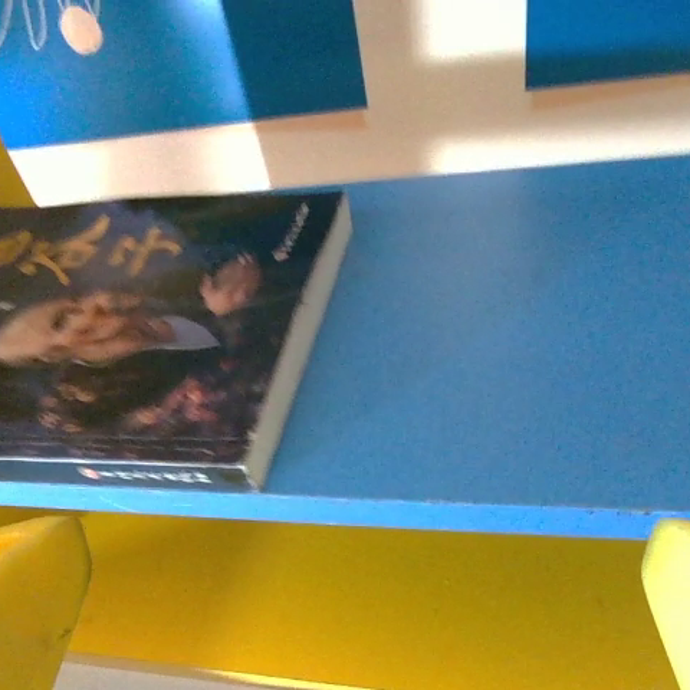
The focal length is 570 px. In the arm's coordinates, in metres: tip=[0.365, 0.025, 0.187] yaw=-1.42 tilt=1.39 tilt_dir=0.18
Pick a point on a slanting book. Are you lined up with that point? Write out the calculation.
Slanting book: pixel (120, 344)
Going straight down, the gripper lands at: (390, 640)
Offset right in the picture ≈ -0.087 m
Offset up in the picture ≈ 0.096 m
Picture right, in the arm's axes = (cos(yaw), sin(yaw)) = (cos(-1.42), sin(-1.42)) = (0.150, -0.989)
Picture up, in the arm's axes = (-sin(yaw), cos(yaw)) = (0.989, 0.150)
Move = offset right · picture right + offset up · picture up = -0.087 · (0.150, -0.989) + 0.096 · (0.989, 0.150) = (0.082, 0.100) m
Goal = tip + move = (0.365, 0.025) + (0.082, 0.100) = (0.447, 0.125) m
Distance to move = √(0.082² + 0.100²) = 0.129 m
Lined up (within 0.02 m)? 0.129 ≥ 0.02, so no
